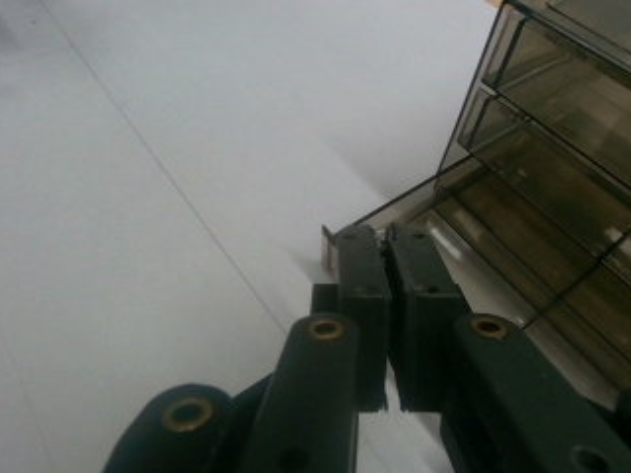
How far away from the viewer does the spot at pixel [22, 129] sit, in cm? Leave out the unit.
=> 25.0
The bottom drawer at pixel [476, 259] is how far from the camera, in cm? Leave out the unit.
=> 20.4
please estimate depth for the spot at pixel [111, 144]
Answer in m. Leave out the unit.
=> 0.244
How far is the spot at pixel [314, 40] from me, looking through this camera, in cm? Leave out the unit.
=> 30.8
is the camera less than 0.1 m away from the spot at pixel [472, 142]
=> no
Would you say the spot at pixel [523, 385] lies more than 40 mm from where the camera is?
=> yes
